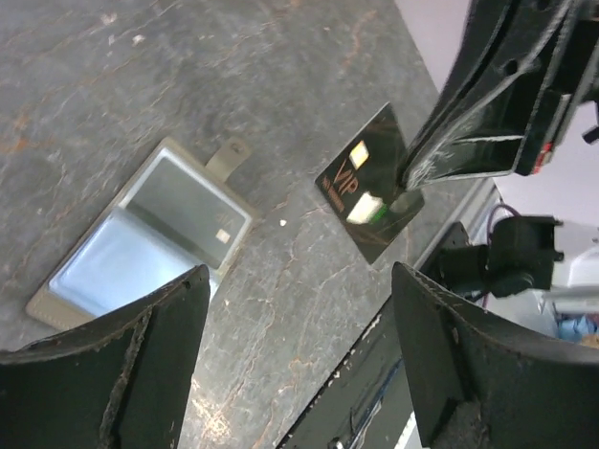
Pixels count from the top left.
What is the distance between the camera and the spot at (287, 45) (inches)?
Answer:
17.1 inches
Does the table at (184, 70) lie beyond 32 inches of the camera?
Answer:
no
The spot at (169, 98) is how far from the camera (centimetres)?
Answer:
32.1 centimetres
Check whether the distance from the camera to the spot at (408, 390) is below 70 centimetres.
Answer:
yes
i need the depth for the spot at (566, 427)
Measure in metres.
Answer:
0.055 metres
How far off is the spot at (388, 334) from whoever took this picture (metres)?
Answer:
0.433 metres
